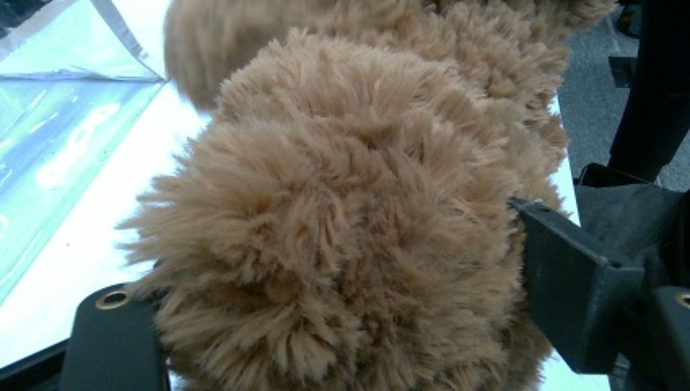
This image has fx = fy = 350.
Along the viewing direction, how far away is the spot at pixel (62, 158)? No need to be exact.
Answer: 0.26 metres
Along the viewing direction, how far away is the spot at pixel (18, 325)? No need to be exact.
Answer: 0.19 metres
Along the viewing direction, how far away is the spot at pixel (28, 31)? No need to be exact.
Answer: 0.37 metres
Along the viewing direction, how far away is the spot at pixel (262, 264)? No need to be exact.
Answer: 0.06 metres
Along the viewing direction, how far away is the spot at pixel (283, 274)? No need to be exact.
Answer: 0.06 metres
